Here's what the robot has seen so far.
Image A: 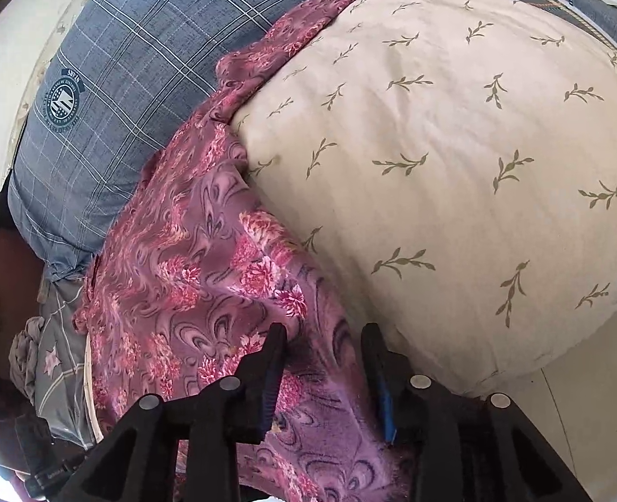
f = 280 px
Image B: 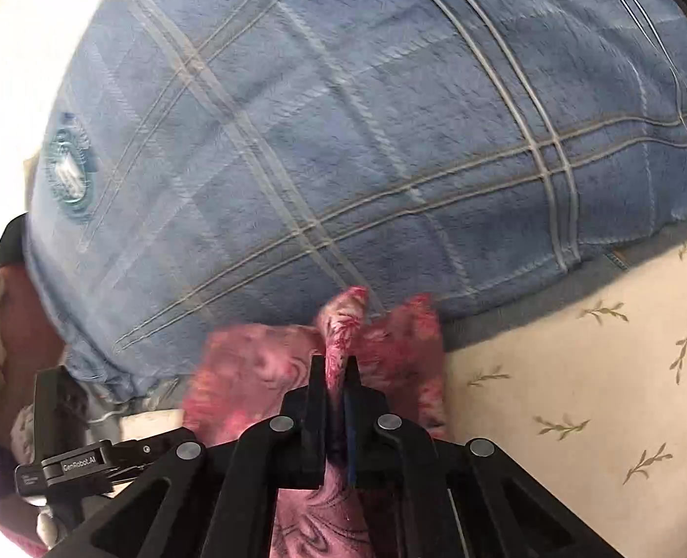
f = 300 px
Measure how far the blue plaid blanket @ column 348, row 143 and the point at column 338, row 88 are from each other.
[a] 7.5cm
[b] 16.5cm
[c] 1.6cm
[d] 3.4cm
d
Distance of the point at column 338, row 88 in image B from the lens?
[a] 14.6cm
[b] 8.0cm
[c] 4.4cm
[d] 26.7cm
a
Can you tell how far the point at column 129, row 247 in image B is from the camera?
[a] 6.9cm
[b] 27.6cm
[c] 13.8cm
b
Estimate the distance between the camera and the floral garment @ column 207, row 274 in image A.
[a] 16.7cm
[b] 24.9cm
a
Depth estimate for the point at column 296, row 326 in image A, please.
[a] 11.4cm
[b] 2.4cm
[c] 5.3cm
a
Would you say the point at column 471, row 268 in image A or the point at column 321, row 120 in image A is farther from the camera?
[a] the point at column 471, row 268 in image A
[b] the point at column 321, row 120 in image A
b
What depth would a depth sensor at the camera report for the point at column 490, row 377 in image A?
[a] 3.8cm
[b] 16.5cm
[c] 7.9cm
c
